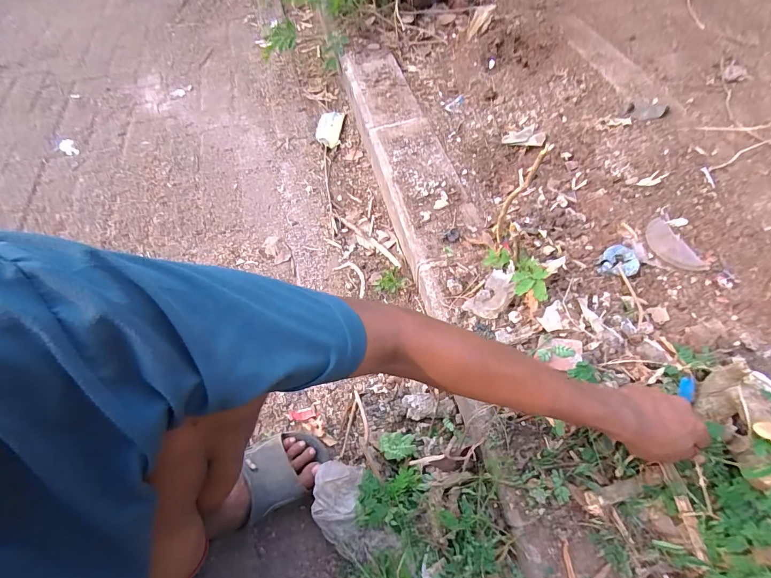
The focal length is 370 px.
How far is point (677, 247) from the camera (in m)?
0.63
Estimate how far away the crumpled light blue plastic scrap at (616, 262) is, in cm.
61.3
